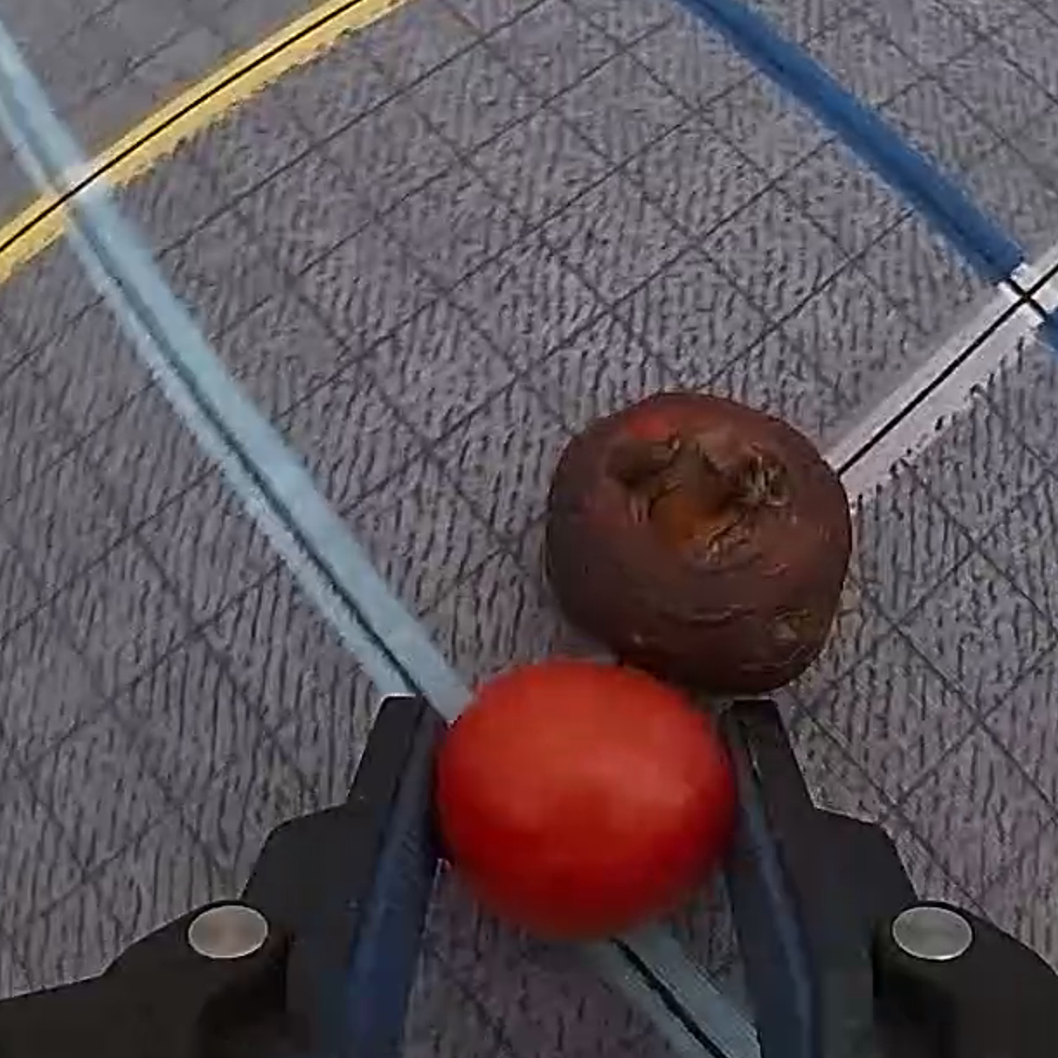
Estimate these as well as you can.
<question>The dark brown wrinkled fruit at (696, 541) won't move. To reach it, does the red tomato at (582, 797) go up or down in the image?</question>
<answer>up</answer>
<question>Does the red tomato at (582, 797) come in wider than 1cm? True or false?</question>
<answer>true</answer>
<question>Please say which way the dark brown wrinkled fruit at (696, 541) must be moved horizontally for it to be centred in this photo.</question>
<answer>left</answer>
